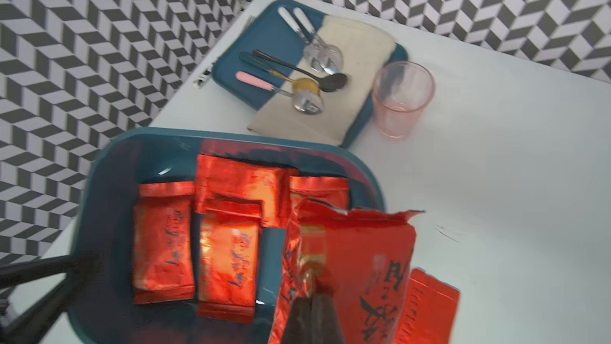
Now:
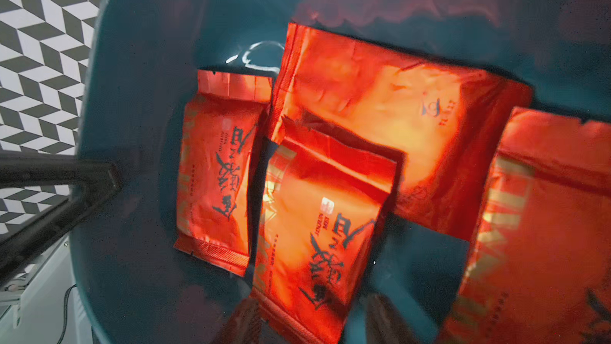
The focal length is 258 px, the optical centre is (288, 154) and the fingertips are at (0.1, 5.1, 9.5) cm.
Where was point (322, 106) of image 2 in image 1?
[223, 189]
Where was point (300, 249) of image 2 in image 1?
[226, 259]
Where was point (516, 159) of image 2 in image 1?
[297, 193]
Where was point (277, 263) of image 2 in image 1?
[214, 274]
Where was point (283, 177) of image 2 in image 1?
[211, 227]
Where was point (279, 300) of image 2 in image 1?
[218, 297]
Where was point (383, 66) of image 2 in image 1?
[246, 169]
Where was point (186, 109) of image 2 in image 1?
[135, 209]
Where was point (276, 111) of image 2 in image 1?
[198, 197]
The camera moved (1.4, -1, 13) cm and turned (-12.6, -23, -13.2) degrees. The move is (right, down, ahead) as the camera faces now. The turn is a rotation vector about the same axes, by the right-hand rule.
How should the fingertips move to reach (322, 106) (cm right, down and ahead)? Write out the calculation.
In image 1: (223, 189)
Lens distortion: small, but non-square pixels can throw off triangulation
Estimated depth ≈ 11.2 cm
Right of the camera ≈ 1.5 cm
Down from the camera ≈ -1.9 cm
Offset = (right, down, depth) - fingertips = (1.5, -1.9, 11.2) - (0.1, 5.1, 9.5) = (1.4, -7.0, 1.7) cm
If I closed now, would that point be between the fingertips? no
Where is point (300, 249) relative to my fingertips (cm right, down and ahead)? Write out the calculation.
In image 1: (226, 259)
Lens distortion: small, but non-square pixels can throw off triangulation
Estimated depth ≈ 11.1 cm
Right of the camera ≈ 0.5 cm
Down from the camera ≈ 3.8 cm
Offset = (right, down, depth) - fingertips = (0.5, 3.8, 11.1) - (0.1, 5.1, 9.5) = (0.4, -1.3, 1.6) cm
If I closed now, would that point be between the fingertips? no
